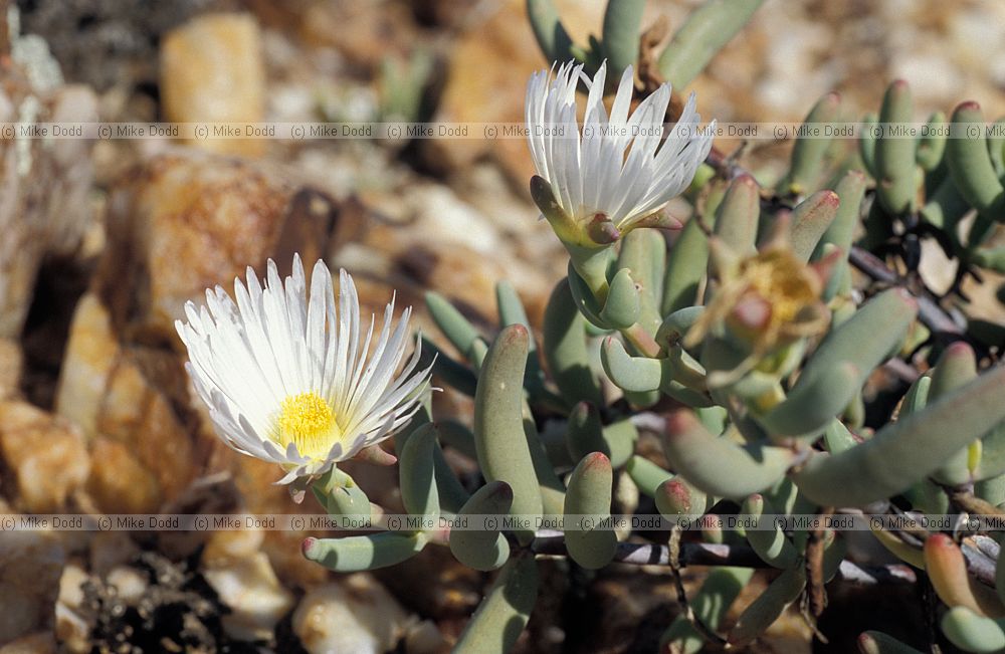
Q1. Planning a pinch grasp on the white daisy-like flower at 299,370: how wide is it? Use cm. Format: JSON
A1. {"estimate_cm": 3.1}

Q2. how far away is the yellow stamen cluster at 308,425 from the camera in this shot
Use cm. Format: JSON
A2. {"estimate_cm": 17.1}

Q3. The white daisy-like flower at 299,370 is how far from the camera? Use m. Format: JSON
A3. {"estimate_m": 0.175}

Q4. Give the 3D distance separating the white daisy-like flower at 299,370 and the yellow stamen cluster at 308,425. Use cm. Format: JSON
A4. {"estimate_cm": 0.8}

